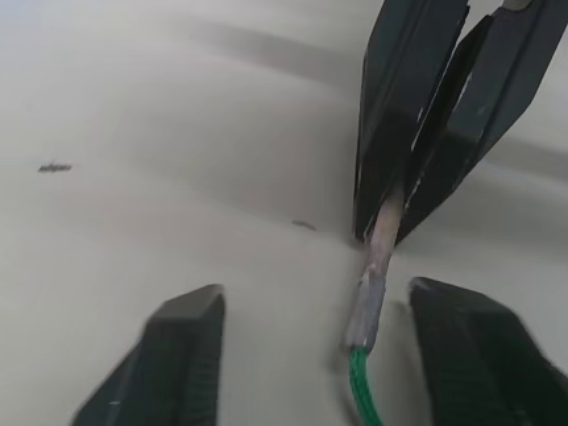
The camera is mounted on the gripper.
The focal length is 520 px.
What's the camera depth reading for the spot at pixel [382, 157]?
101 millimeters.
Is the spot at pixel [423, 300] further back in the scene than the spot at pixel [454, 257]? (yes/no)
No.
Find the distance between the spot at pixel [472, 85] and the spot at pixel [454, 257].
38 millimeters.
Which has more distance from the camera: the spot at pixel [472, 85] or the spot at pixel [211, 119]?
The spot at pixel [211, 119].
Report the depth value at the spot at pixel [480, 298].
83 millimeters.
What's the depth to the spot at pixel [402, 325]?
103 millimeters.
